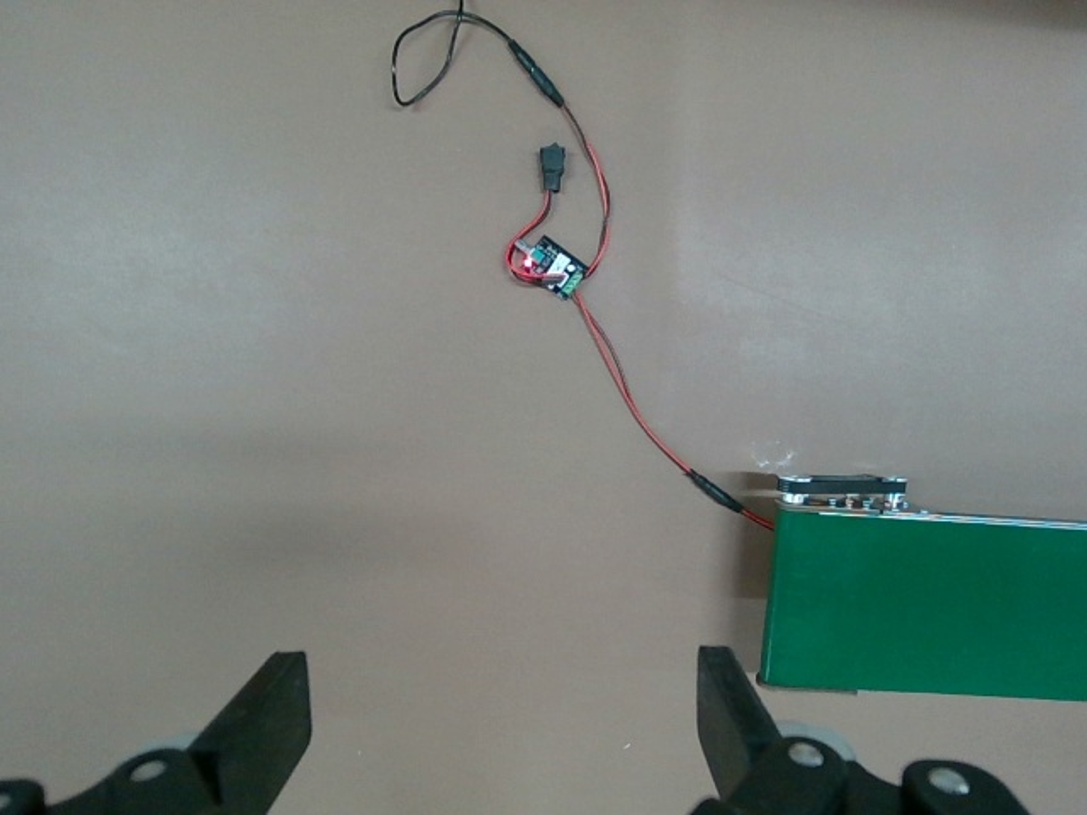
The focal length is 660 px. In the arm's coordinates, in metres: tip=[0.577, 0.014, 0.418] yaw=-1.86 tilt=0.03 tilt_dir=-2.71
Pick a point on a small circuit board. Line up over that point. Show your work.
Small circuit board: pixel (546, 258)
Spot straight below the gripper: (529, 433)
Gap right in the picture: about 0.018 m
Gap up in the picture: about 0.153 m
Picture right, in the arm's axes = (cos(yaw), sin(yaw)) = (cos(-1.86), sin(-1.86)) = (-0.285, -0.958)
Picture up, in the arm's axes = (-sin(yaw), cos(yaw)) = (0.958, -0.285)
Move = gap right * picture right + gap up * picture up = 0.018 * (-0.285, -0.958) + 0.153 * (0.958, -0.285) = (0.141, -0.061) m
New position = tip + move = (0.577, 0.014) + (0.141, -0.061) = (0.718, -0.047) m
Length of the move = sqrt(0.141^2 + (-0.061)^2) = 0.154 m
Lined up to begin with (within 0.02 m)? 0.154 >= 0.02, so no
